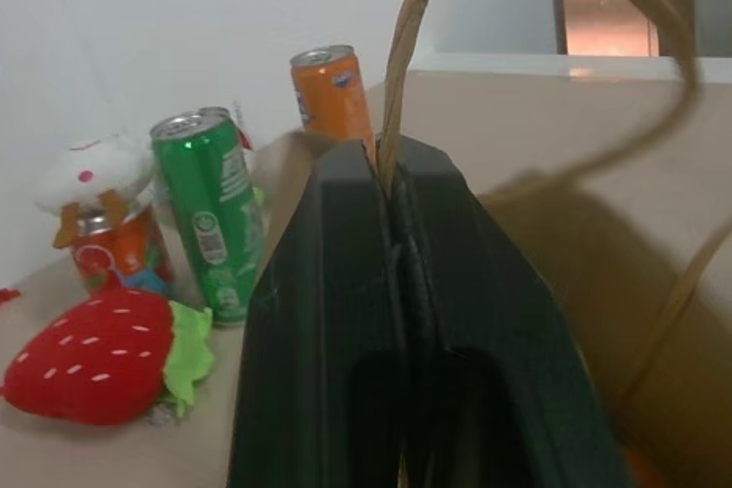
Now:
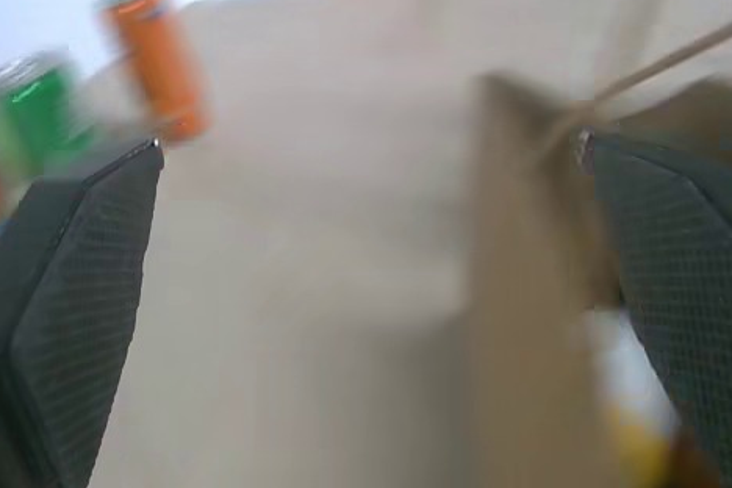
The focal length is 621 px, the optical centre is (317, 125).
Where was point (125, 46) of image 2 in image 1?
[308, 110]
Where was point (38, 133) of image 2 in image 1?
[191, 189]
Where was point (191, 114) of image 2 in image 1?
hidden
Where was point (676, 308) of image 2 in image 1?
on the gripper
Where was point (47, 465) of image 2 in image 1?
on the gripper
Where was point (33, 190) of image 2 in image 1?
on the gripper
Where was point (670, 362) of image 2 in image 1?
on the gripper
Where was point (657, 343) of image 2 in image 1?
on the gripper
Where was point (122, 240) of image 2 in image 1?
on the gripper
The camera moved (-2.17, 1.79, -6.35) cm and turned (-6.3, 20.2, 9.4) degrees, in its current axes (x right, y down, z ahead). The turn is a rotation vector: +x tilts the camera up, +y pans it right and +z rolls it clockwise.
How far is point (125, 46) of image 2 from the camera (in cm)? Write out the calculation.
In image 1: (308, 110)
Lens distortion: small
With the camera's turn undone = (308, 110) rotated by (6.3, -20.2, -9.4) degrees = (69, 58)
Shift in x = 69 − 125 = -56 px
Pixels from centre = 69 − 317 = -248 px
Depth = (focal length × move right − pixels from centre × move ahead) ÷ shift = (621 × (-2.17) − (-248) × (-6.35)) ÷ (-56) = (-1347.57 − 1574.8) ÷ (-56) = -2922.37 ÷ (-56) = 52.2 cm
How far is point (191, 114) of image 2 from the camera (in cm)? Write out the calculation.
In image 1: hidden, so can't triangulate
Estimated depth ≈ 55.2 cm
